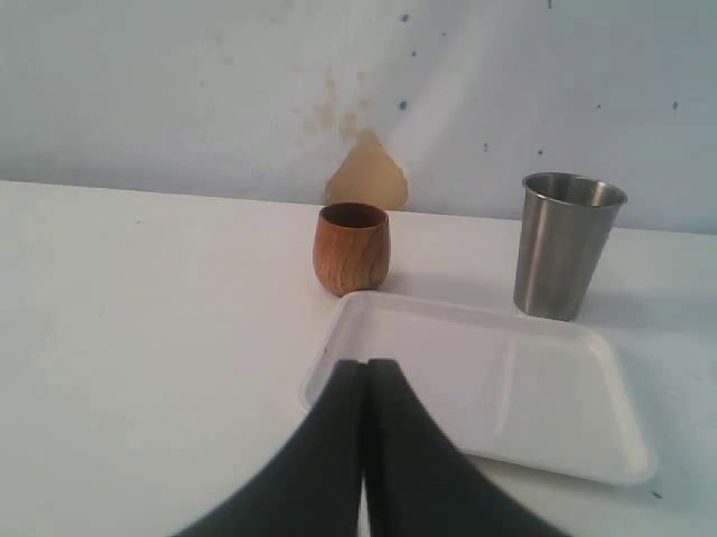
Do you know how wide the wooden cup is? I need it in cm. 7.0
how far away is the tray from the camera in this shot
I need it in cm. 41.2
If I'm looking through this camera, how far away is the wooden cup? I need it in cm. 48.7
